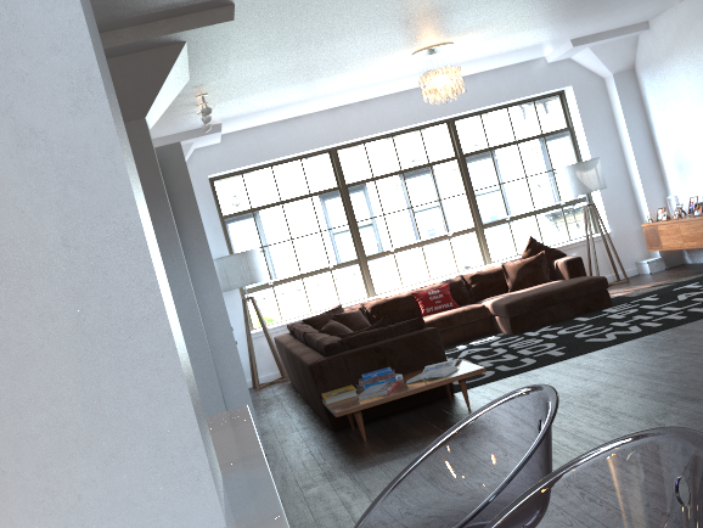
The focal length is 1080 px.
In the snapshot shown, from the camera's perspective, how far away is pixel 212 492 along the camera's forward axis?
7.59 ft

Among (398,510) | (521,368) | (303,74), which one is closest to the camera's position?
(398,510)

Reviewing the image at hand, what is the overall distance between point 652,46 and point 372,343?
6345mm

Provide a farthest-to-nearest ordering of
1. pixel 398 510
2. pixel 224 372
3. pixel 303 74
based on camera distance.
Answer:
pixel 303 74
pixel 224 372
pixel 398 510

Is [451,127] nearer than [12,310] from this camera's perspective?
No

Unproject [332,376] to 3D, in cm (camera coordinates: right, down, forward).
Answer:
(-14, 86, 827)

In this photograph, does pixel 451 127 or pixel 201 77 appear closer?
pixel 201 77

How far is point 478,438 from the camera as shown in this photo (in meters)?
2.19

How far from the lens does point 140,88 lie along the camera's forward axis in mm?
7255

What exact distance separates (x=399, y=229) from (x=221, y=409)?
645 cm

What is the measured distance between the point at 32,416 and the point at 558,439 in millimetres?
4174

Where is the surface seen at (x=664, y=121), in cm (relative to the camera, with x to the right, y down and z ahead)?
(382, -175, 1291)

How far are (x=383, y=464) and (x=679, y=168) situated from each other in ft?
25.2

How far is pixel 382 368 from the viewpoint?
27.3 feet

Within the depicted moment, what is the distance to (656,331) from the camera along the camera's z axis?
870 centimetres

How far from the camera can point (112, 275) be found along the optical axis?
7.52ft

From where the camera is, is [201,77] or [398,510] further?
[201,77]

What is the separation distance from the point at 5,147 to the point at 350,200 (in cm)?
1127

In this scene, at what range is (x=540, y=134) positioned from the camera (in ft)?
45.5

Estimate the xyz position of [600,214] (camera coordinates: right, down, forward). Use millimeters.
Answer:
(3222, -639, 13778)

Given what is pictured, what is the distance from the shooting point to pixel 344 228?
532 inches

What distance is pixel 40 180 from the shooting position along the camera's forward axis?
2.28 metres

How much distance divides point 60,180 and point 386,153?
11448mm
